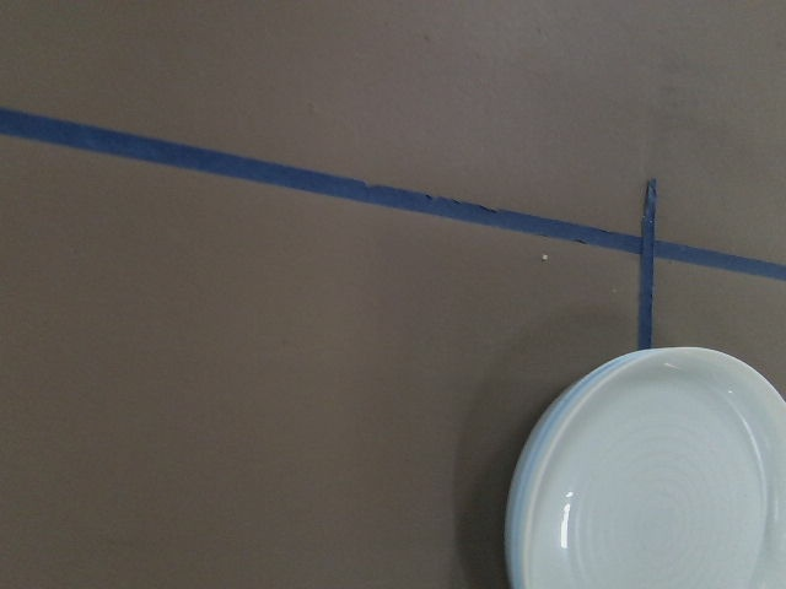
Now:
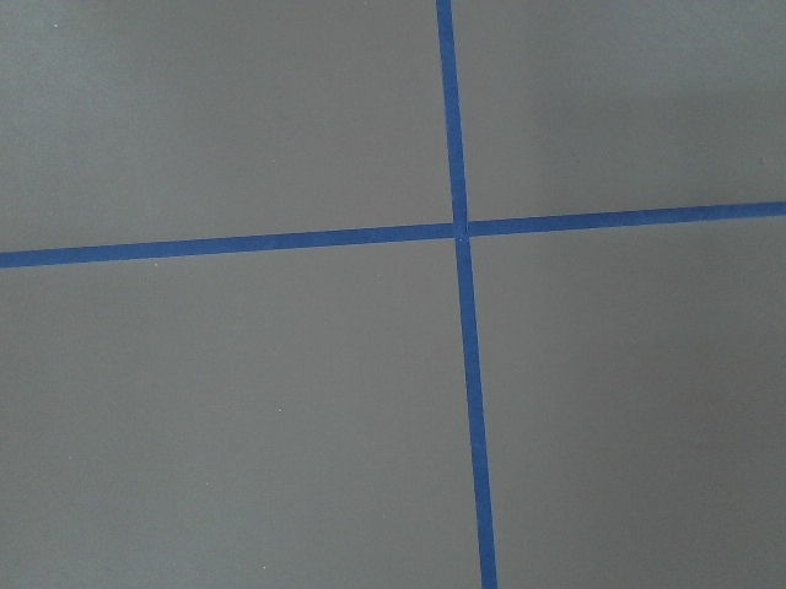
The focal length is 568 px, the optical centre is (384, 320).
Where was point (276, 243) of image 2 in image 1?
out of view
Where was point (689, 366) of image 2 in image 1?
[141, 399]
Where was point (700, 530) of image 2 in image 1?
out of view
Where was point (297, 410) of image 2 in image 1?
out of view
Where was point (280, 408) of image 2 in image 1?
out of view
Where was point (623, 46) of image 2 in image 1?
out of view
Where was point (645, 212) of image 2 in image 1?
[117, 139]
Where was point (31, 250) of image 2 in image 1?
out of view
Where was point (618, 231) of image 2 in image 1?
[61, 157]
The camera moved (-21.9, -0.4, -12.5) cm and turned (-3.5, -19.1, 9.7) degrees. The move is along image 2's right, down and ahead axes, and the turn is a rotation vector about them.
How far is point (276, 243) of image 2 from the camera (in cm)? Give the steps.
In image 1: out of view, so can't triangulate
Depth by eye ≈ 37.3 cm
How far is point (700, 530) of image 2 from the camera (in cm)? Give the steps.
In image 1: out of view, so can't triangulate
Depth by eye ≈ 36.9 cm
